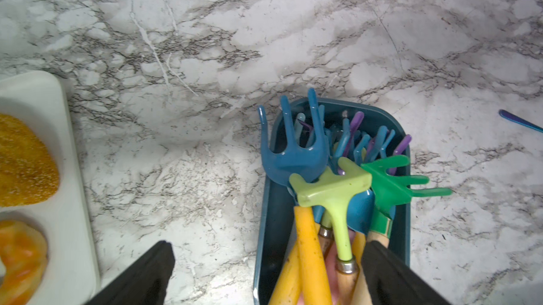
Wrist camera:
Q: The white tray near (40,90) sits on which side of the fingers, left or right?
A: left
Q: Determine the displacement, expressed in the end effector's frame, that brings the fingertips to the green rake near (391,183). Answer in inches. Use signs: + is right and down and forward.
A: [4.8, 1.4, 3.6]
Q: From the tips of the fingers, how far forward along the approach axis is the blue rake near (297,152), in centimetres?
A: 11.8
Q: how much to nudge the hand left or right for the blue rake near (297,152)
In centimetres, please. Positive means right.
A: 3.5
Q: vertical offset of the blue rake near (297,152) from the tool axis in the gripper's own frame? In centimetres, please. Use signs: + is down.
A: 2.1
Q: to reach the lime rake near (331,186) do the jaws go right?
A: yes
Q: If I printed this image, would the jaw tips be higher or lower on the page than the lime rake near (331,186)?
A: lower
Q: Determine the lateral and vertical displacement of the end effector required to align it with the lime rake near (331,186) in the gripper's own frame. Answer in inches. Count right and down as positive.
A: [2.4, 1.3]
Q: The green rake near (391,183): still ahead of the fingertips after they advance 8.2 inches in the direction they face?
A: no
